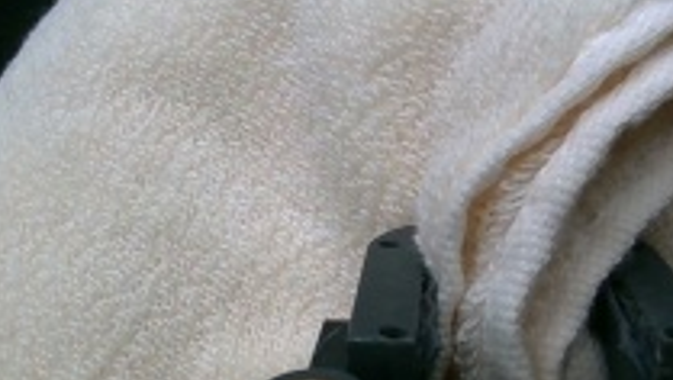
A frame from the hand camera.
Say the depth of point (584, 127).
7.2 cm
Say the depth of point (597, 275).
7.6 cm
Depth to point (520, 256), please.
7.2 cm
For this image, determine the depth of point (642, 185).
7.6 cm
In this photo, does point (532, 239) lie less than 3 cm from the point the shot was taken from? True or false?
false
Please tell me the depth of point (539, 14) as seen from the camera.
8.1 cm
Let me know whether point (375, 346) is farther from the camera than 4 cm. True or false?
true
